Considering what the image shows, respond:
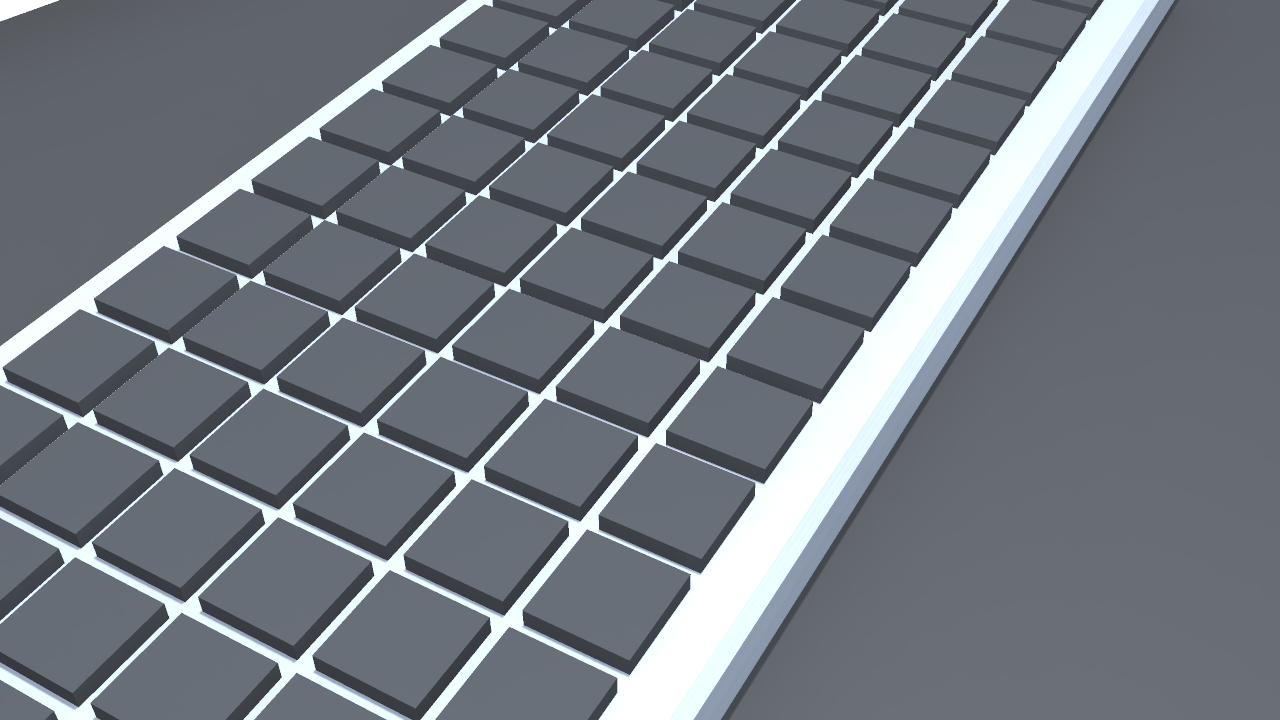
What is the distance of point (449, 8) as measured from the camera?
0.345 meters

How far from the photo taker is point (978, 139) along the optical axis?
0.273 meters

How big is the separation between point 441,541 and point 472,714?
0.028 metres

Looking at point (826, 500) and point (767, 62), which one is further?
point (767, 62)

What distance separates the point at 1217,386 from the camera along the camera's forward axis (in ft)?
0.810

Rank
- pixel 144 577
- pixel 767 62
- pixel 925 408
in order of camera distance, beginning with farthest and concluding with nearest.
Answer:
pixel 767 62 > pixel 925 408 > pixel 144 577

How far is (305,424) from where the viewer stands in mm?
218

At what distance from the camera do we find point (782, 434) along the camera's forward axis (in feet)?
0.706

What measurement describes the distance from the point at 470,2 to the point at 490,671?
0.580 feet

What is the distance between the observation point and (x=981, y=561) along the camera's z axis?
21.9 cm

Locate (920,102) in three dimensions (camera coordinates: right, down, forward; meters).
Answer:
(0.054, -0.050, 0.287)

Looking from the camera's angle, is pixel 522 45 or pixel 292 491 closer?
pixel 292 491

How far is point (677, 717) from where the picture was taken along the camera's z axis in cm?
18.4

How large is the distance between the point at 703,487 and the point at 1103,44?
15.2 cm

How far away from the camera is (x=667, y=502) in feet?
0.674

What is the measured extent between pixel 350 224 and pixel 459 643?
0.095 meters

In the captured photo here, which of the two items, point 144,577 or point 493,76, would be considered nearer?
point 144,577

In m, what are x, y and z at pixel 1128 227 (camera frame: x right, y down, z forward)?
(0.092, -0.025, 0.280)

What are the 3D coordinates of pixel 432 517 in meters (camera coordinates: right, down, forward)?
(-0.029, 0.022, 0.208)

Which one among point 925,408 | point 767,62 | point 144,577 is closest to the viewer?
point 144,577

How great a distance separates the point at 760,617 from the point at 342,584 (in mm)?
55

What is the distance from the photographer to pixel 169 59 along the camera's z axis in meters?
0.328

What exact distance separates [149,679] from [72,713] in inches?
0.41
